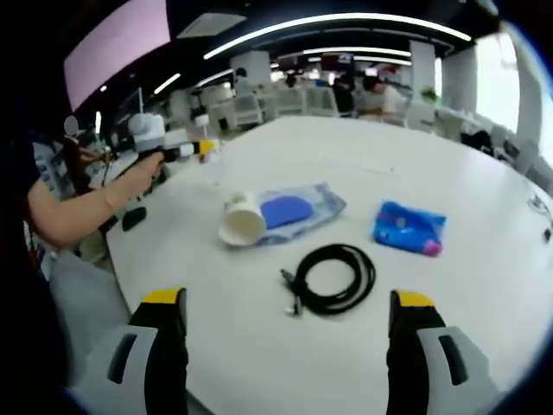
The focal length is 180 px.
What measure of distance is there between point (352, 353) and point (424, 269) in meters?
0.163

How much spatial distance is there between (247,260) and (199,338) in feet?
0.472

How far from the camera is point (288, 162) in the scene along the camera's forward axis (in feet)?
1.709

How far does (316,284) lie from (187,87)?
6511 mm

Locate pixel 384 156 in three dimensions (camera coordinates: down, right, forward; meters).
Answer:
(-0.166, 0.306, 0.490)

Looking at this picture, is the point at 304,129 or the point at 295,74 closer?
the point at 304,129

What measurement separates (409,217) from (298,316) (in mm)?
235

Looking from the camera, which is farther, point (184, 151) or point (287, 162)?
point (287, 162)

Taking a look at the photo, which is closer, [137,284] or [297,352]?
[297,352]

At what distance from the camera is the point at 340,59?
7.361 ft

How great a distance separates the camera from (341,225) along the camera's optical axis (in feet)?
1.003

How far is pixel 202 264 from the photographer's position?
0.277 m

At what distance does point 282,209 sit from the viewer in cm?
34.2

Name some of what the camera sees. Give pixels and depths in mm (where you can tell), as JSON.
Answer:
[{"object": "coiled black cable", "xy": [332, 277]}, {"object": "paper cup", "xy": [243, 220], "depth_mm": 268}, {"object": "blue packet", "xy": [409, 228], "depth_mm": 255}, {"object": "white table", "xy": [415, 164], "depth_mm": 440}]

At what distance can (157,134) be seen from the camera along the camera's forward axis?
0.851ft

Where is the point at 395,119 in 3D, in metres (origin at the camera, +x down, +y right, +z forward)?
(-1.087, 1.318, 1.702)

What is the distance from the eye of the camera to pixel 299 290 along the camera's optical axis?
0.695 ft

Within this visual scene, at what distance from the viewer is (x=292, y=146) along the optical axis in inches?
24.49
